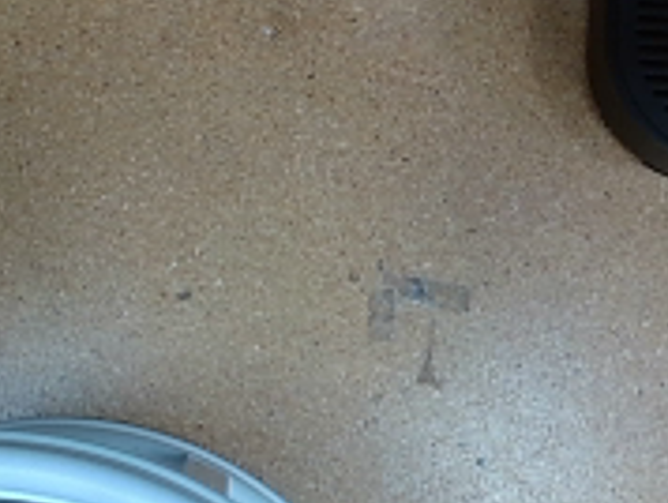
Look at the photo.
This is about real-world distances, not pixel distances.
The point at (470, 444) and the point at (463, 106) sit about 152 millimetres from each other.
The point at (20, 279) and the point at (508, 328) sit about 219 millimetres from each other.
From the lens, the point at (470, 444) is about 512 millimetres away.
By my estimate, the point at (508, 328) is 519 millimetres from the camera.
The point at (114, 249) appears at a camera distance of 510 millimetres.
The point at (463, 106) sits 529 millimetres from the camera.
